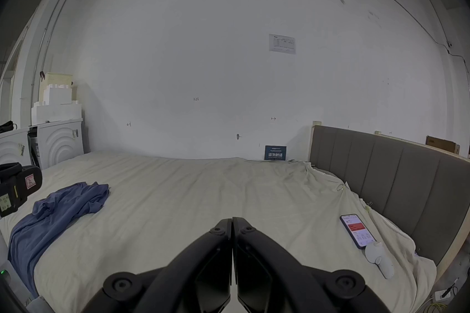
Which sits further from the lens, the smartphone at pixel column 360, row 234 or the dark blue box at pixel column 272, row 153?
the dark blue box
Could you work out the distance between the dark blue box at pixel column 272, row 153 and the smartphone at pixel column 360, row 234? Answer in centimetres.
94.1 cm
